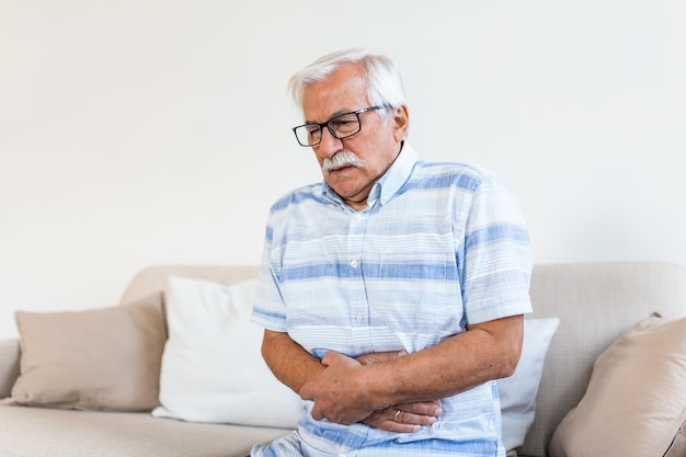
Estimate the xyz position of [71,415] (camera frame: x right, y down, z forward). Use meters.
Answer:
(-0.75, 0.52, 2.34)

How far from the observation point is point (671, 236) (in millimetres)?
2232

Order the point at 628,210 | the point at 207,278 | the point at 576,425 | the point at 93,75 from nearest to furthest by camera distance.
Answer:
1. the point at 576,425
2. the point at 628,210
3. the point at 207,278
4. the point at 93,75

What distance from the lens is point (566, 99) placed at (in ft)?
7.71

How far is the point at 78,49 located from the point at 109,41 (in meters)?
0.17

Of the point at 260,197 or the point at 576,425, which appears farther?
the point at 260,197

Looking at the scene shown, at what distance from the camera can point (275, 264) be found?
6.04 feet

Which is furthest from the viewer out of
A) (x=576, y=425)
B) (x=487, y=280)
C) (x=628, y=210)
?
(x=628, y=210)

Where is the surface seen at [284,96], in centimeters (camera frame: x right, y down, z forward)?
(-20, -45, 289)

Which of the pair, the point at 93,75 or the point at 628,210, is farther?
the point at 93,75

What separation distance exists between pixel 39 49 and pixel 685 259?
8.84 feet

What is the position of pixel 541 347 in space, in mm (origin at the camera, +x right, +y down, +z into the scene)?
(472, 284, 1999)

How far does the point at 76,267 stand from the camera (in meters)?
3.46

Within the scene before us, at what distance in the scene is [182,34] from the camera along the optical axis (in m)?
3.15

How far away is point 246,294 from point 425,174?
0.99 metres

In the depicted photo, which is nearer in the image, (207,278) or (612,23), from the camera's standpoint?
(612,23)

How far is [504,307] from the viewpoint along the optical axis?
1488 millimetres

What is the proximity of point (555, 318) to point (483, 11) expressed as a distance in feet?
3.13

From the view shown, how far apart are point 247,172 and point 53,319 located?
0.82 m

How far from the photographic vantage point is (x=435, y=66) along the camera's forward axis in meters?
2.56

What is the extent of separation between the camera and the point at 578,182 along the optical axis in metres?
2.34

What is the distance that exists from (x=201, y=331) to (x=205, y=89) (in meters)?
1.04

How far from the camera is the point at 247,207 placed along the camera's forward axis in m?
2.97
